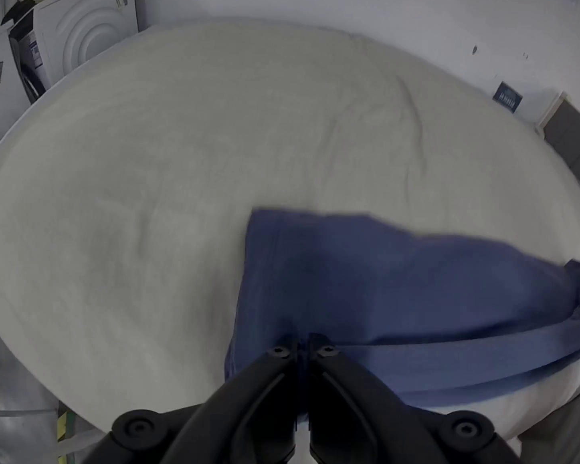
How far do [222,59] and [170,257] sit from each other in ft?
1.248

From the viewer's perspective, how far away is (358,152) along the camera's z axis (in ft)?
0.741

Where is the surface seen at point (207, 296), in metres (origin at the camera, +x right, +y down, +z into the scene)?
(-0.054, 0.042, 0.139)

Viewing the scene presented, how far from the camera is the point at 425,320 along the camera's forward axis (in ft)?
0.458

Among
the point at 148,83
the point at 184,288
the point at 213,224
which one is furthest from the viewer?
the point at 148,83

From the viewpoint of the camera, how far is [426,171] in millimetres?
230

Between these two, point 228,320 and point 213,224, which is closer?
point 228,320

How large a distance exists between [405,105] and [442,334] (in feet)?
1.137

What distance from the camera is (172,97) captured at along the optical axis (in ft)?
0.821

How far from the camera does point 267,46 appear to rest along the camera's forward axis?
388 mm

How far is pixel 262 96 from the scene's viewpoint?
0.865ft

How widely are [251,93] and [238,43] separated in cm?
28.0

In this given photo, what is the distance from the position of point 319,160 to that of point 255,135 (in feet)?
0.235

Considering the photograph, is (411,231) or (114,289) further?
(411,231)

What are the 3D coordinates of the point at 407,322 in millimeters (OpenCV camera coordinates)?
(82, 64, 139)

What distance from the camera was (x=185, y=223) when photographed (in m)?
0.163

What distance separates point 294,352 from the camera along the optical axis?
3.57 inches

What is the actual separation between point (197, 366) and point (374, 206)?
0.183 m

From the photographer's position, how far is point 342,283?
14.7 cm

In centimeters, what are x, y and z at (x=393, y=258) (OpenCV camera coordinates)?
(7.8, 2.0, 16.0)

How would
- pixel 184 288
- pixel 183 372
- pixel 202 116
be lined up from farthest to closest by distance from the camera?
pixel 202 116 > pixel 184 288 > pixel 183 372

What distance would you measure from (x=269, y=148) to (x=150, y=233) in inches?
5.24
